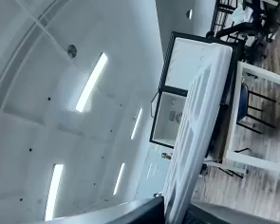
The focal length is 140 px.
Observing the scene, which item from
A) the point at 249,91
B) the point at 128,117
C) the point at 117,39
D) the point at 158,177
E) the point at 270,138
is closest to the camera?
the point at 270,138

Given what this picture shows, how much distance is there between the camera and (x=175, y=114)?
1.167 metres

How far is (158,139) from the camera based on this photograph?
3.560 feet

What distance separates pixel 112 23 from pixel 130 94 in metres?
2.422

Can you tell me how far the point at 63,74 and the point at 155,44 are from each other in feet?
8.523

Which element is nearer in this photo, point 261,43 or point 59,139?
point 261,43

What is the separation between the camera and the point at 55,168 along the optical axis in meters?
2.116

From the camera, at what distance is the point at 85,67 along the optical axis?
10.832ft

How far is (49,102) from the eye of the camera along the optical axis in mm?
2712

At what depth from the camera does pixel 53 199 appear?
2114 millimetres

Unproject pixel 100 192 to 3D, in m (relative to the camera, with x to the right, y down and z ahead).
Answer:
(-1.568, 2.957, 4.942)

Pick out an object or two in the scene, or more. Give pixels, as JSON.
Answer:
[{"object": "shelf", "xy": [194, 128]}]

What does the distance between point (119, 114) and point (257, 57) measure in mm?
4404

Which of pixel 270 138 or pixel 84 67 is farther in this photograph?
pixel 84 67

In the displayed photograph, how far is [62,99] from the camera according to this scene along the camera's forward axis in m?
2.965

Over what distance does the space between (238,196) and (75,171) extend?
3.918 m

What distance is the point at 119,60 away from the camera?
13.815ft

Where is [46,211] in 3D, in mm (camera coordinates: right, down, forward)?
(-1689, 1615, 1994)
